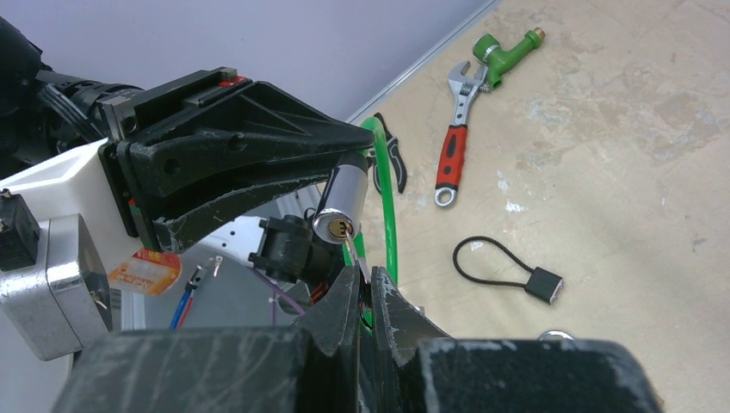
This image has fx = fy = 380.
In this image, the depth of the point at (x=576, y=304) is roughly 420 millimetres.
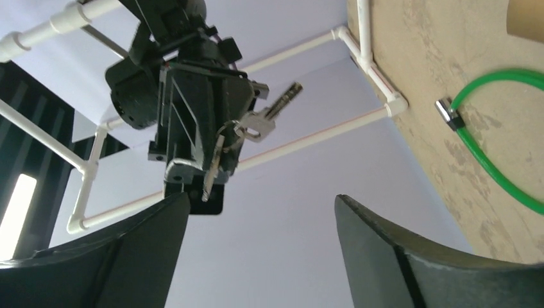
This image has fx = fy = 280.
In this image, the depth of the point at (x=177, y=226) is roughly 124 millimetres.
